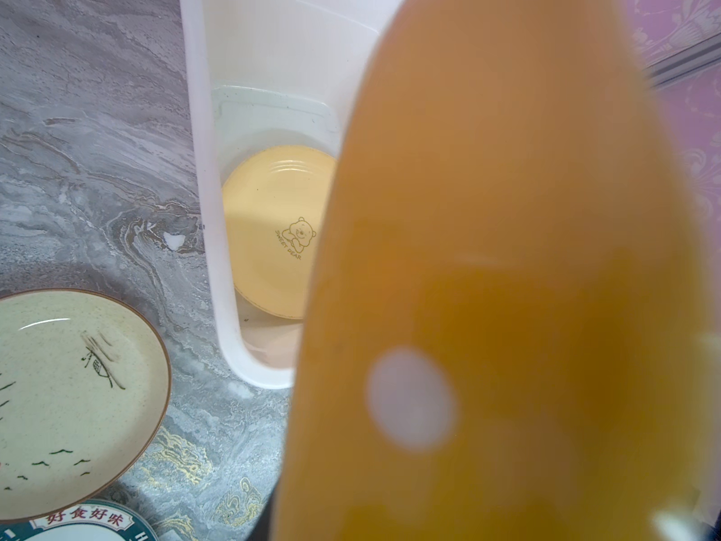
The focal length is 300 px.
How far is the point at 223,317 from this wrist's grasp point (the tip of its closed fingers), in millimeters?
130

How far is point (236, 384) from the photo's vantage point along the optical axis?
1.170 feet

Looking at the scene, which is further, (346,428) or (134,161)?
(134,161)

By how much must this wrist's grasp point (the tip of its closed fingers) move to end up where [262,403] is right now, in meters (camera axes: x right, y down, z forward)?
(-0.116, 0.102, 0.276)

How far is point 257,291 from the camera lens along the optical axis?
34.5 centimetres

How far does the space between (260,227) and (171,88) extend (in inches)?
7.09

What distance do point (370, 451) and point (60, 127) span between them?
399mm

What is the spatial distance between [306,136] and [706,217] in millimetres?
686

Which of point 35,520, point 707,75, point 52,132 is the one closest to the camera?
point 35,520

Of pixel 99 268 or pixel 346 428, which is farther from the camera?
pixel 99 268

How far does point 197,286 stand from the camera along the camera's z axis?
34.0cm

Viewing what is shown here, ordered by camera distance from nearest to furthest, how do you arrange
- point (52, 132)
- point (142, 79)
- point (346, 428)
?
point (346, 428) < point (52, 132) < point (142, 79)

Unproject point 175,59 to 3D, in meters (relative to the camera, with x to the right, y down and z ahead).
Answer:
(-0.217, -0.231, 0.343)

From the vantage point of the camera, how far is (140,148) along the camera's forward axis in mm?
321

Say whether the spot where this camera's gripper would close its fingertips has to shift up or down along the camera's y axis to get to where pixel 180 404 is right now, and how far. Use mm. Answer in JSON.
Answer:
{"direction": "down", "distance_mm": 87}

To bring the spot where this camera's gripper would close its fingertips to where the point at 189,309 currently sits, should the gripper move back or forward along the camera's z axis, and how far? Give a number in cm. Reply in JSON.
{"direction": "forward", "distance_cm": 24.1}

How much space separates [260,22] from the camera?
282 millimetres

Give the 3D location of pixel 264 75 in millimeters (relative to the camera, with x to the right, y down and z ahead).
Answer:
(-114, -214, 350)

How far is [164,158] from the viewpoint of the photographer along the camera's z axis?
0.332m

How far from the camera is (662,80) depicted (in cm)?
58.0

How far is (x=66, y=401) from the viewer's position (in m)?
0.274

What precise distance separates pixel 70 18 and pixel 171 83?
99 millimetres

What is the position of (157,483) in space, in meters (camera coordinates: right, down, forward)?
(-0.212, 0.207, 0.312)

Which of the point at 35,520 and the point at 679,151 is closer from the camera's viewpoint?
the point at 35,520

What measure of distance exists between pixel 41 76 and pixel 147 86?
88 mm

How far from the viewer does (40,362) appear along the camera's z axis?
10.47 inches

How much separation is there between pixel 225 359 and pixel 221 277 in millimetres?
49
